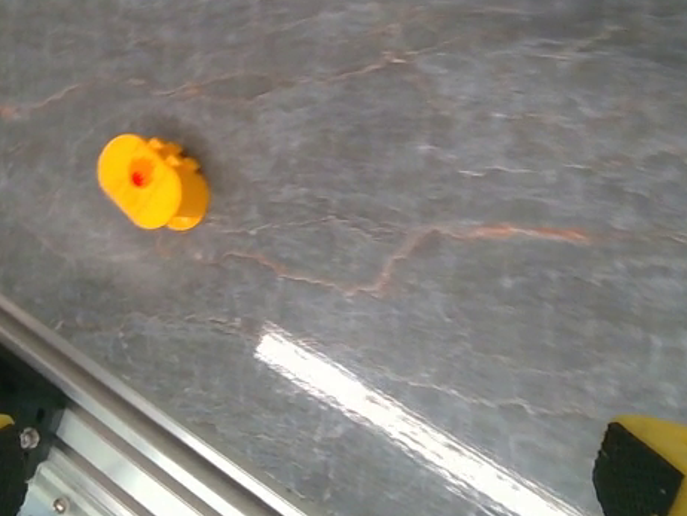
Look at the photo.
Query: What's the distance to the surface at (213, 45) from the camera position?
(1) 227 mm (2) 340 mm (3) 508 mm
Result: (2)
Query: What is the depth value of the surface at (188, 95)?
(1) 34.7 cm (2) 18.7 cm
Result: (1)
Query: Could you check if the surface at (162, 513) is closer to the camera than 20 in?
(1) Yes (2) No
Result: (1)
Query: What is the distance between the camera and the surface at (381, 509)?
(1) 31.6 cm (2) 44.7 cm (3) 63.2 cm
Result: (1)
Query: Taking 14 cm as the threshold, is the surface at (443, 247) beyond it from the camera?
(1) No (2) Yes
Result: (2)
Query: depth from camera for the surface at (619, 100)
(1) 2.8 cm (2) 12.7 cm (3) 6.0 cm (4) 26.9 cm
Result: (4)
